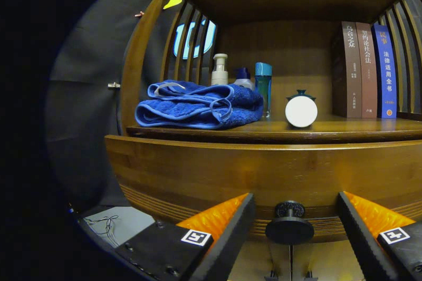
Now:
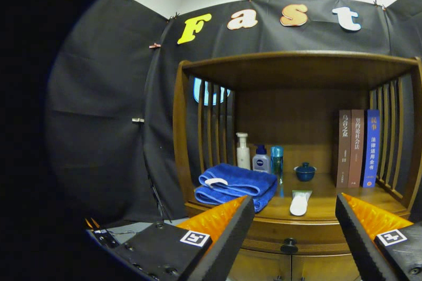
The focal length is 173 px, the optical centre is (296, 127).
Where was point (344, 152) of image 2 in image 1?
[353, 65]
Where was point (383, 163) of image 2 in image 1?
[401, 91]
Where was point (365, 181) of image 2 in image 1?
[384, 108]
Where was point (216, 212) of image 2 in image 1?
on the gripper
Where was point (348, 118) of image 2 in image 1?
[353, 29]
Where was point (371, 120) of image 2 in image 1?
[380, 35]
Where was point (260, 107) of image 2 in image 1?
[245, 39]
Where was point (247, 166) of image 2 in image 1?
hidden
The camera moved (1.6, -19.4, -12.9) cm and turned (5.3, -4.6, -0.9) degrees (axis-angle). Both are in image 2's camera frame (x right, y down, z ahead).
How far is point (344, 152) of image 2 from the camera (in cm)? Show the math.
Same point in image 1: (353, 65)
Lens distortion: too large to triangulate
Depth by eye ≈ 46.7 cm
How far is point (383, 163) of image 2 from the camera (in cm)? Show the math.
Same point in image 1: (401, 91)
Lens distortion: too large to triangulate
Depth by eye ≈ 46.5 cm
